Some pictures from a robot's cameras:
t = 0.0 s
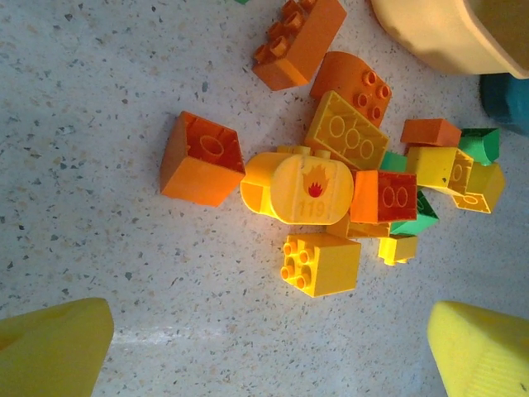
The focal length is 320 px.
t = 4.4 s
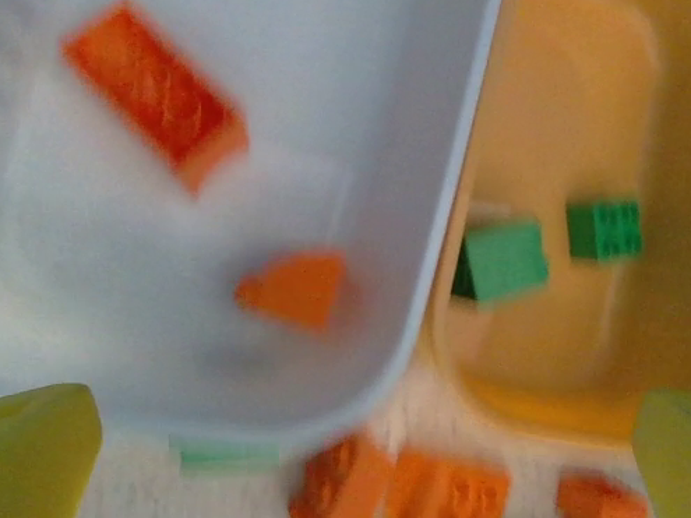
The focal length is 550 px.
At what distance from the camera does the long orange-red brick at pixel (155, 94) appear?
approximately 19.1 cm

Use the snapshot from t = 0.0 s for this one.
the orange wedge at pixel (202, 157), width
approximately 4.1 cm

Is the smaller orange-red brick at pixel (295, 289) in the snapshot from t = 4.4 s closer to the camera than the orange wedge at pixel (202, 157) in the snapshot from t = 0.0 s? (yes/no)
no

